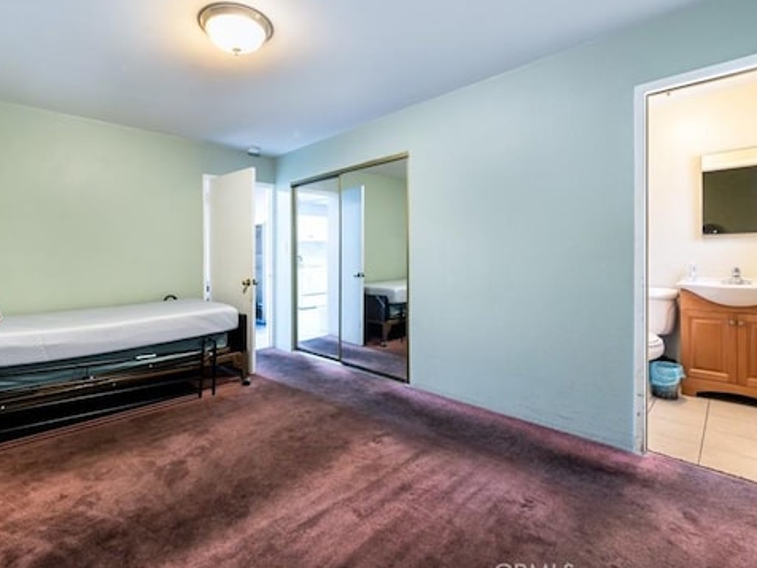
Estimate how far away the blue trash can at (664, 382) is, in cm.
318.2
